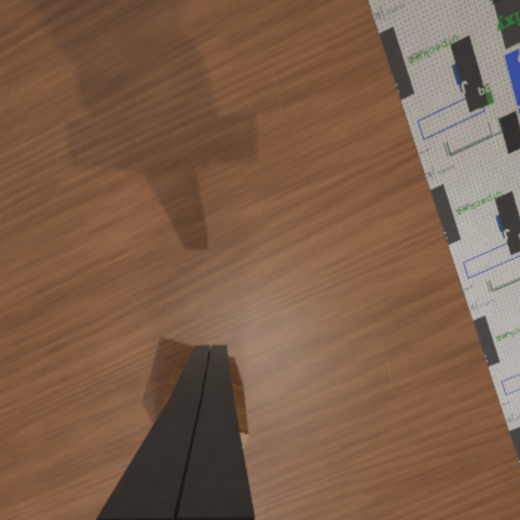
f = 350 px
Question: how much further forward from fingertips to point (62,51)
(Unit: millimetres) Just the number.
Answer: 66

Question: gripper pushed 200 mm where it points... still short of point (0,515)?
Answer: No.

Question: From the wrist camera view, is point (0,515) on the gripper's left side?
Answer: Yes.

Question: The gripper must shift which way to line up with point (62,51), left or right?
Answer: left

